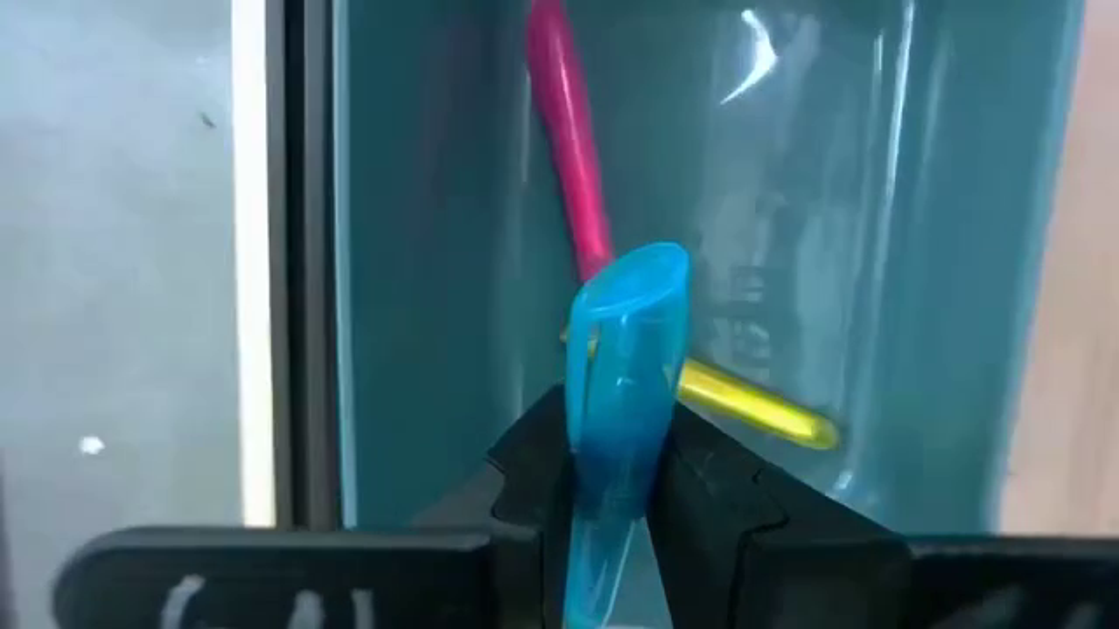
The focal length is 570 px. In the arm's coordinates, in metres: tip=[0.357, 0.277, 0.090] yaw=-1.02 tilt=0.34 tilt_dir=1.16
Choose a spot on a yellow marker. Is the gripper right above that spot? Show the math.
Yellow marker: at (712, 390)
Spot straight below the gripper: (615, 418)
Error right in the picture ≈ 0.022 m
Error up in the picture ≈ -0.006 m, after correcting for the viewing angle (in raw pixels, the point is above the landing spot)
Picture right, in the arm's axes = (cos(yaw), sin(yaw)) = (cos(-1.02), sin(-1.02)) = (0.523, -0.852)
Picture up, in the arm's axes = (-sin(yaw), cos(yaw)) = (0.852, 0.523)
Move = error right × picture right + error up × picture up = 0.022 × (0.523, -0.852) + (-0.006) × (0.852, 0.523) = (0.006, -0.022) m
Goal = tip + move = (0.357, 0.277) + (0.006, -0.022) = (0.363, 0.255) m
Length of the move = √(0.006² + (-0.022)²) = 0.023 m
Lined up (within 0.02 m)? 0.023 ≥ 0.02, so no
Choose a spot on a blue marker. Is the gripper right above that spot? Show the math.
Blue marker: at (626, 341)
Spot straight below the gripper: (615, 418)
Error right in the picture ≈ 0.006 m
Error up in the picture ≈ 0.020 m
Picture right, in the arm's axes = (cos(yaw), sin(yaw)) = (cos(-1.02), sin(-1.02)) = (0.523, -0.852)
Picture up, in the arm's axes = (-sin(yaw), cos(yaw)) = (0.852, 0.523)
Move = error right × picture right + error up × picture up = 0.006 × (0.523, -0.852) + 0.020 × (0.852, 0.523) = (0.020, 0.005) m
Goal = tip + move = (0.357, 0.277) + (0.020, 0.005) = (0.377, 0.282) m
Length of the move = √(0.020² + 0.005²) = 0.021 m
Lined up (within 0.02 m)? 0.021 ≥ 0.02, so no
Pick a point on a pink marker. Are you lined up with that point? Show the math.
Pink marker: at (549, 41)
Spot straight below the gripper: (615, 418)
Error right in the picture ≈ -0.025 m
Error up in the picture ≈ 0.095 m
Picture right, in the arm's axes = (cos(yaw), sin(yaw)) = (cos(-1.02), sin(-1.02)) = (0.523, -0.852)
Picture up, in the arm's axes = (-sin(yaw), cos(yaw)) = (0.852, 0.523)
Move = error right × picture right + error up × picture up = -0.025 × (0.523, -0.852) + 0.095 × (0.852, 0.523) = (0.068, 0.071) m
Goal = tip + move = (0.357, 0.277) + (0.068, 0.071) = (0.425, 0.348) m
Length of the move = √(0.068² + 0.071²) = 0.098 m
Lined up (within 0.02 m)? 0.098 ≥ 0.02, so no
